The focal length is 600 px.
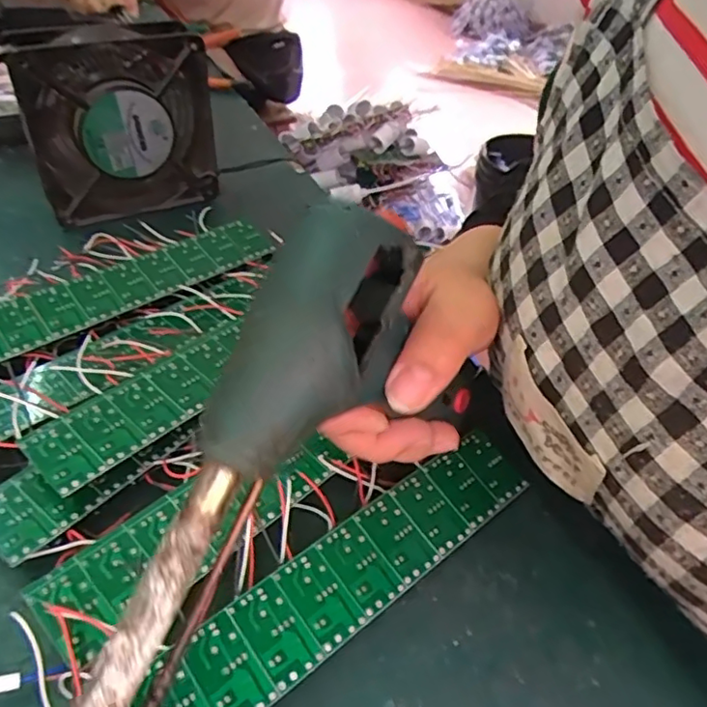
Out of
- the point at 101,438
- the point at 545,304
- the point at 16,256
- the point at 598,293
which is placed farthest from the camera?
the point at 16,256

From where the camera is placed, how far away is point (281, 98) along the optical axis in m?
1.42

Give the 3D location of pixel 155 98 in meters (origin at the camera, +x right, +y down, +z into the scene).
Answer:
(-0.135, -0.174, 0.405)

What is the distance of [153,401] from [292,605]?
0.371ft

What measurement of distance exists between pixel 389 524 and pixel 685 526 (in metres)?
0.12

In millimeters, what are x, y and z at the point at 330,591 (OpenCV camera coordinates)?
(-9, 90, 227)

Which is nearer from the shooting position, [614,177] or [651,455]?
[651,455]

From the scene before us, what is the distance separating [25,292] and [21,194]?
176mm

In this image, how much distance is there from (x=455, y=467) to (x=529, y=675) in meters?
0.09

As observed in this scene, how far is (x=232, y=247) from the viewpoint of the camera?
0.38 meters

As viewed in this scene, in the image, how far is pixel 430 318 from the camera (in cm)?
21.3

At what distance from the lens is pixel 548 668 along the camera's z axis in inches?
8.89

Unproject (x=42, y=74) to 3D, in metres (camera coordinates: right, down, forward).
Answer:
(-0.191, -0.171, 0.363)

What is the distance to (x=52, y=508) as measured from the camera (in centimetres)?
24.4

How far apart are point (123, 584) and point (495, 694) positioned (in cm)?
14.3

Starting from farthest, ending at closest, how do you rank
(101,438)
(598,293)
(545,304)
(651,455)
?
(101,438) → (545,304) → (598,293) → (651,455)

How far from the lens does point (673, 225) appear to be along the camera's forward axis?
0.18 meters

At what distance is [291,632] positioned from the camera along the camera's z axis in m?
0.21

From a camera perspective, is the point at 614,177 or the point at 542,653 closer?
the point at 614,177

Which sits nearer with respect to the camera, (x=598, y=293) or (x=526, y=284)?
(x=598, y=293)

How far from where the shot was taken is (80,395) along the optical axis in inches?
11.10

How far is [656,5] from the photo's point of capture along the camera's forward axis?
0.20m

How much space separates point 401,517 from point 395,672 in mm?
58
